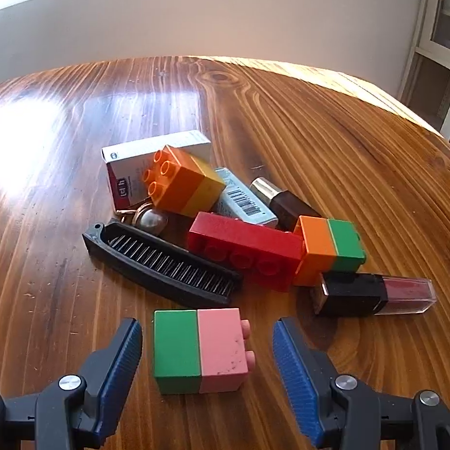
(1) How far is the pink lip gloss tube at (340, 294) away from the black comb at (159, 265)?
Solution: ~10.4 cm
